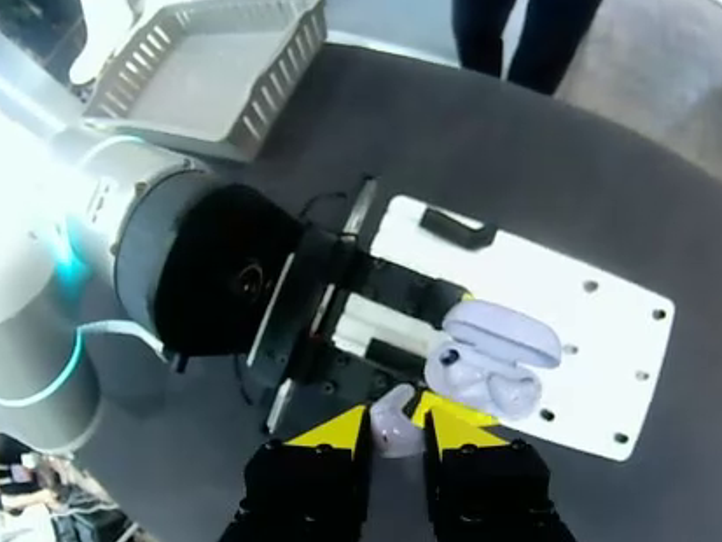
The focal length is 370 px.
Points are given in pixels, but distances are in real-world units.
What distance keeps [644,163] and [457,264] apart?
0.239 metres

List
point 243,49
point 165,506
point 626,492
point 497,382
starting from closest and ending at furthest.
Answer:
point 497,382 → point 626,492 → point 165,506 → point 243,49

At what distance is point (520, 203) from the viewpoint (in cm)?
31.5

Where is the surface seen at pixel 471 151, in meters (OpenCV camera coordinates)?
(0.105, -0.118, 0.337)

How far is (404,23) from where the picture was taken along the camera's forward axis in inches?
49.96

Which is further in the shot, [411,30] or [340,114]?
[411,30]

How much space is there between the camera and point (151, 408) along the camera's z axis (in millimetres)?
352

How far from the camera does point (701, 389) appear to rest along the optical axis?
0.230 metres

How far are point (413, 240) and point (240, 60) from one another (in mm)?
371

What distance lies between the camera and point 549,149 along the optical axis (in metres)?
0.321

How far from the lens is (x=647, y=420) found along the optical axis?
24.1 centimetres

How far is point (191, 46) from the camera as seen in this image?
0.482 meters

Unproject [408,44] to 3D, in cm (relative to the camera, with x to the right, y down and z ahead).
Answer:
(15.4, -88.5, 124.5)

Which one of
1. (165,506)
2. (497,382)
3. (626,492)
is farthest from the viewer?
(165,506)

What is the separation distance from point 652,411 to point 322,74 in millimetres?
507

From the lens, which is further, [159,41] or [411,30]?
[411,30]

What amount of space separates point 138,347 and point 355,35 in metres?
1.427

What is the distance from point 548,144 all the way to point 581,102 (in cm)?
104.2

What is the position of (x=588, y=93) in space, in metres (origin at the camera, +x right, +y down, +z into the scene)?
(0.797, -0.661, 1.046)

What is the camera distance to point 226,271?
13.0 centimetres

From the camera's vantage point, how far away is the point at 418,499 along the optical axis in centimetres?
27.7

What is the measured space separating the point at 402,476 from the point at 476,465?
0.245 m

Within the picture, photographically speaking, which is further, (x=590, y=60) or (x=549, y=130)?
(x=590, y=60)
